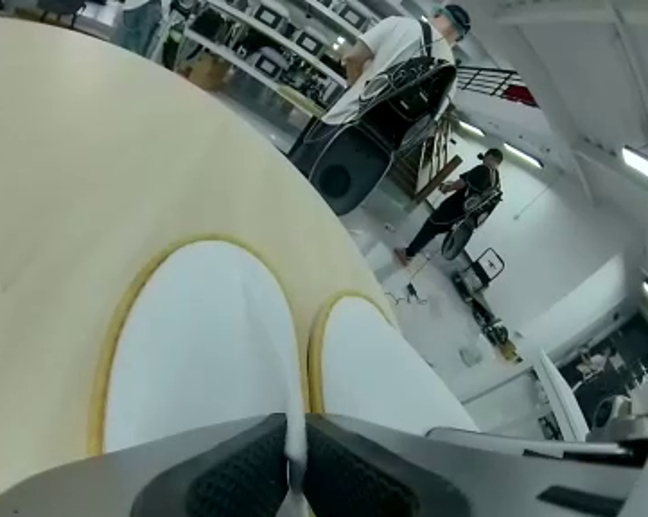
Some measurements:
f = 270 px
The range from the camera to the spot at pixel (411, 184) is five hundred sixty-five centimetres.
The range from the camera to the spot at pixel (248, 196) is twenty-eight centimetres.
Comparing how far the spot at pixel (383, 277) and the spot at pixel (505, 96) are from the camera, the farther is the spot at pixel (505, 96).
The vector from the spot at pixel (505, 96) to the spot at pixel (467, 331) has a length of five hundred twenty-four centimetres.
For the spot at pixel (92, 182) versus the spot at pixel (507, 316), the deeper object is the spot at pixel (507, 316).
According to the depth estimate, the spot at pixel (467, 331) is three hundred twenty-three centimetres from the camera.
